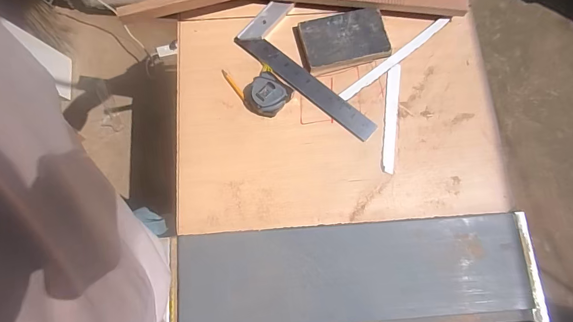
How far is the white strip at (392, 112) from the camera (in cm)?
58.5
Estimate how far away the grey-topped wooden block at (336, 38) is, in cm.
60.5
